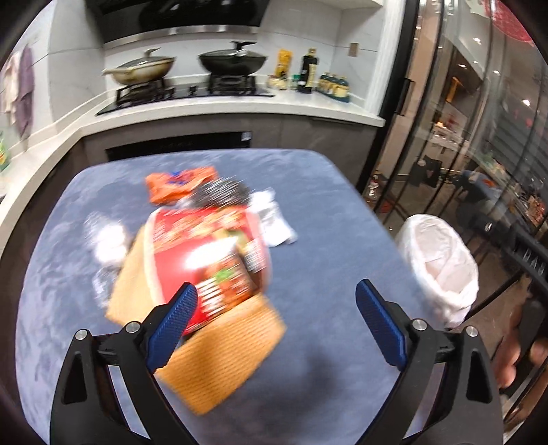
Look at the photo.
(1) Can the camera see the white bag right now?
Solution: Yep.
(2) What's the range from the camera to the steel scouring ball in inches? Just the number. (Use "none" if it's out of view.)
Solution: 9.3
(3) Would you say the spot at (x=412, y=284) is behind the blue table located at (x=325, y=212), depth-wise, from the camera's view? (Use "none" if it's out of view.)
Solution: Nope.
(4) Determine whether the spot at (x=367, y=231) is positioned at a distance of less than 6.5 inches from the camera.
Solution: Nope.
(5) Distance from camera to the spot at (x=327, y=195): does it exceed 7 inches?
Solution: Yep.
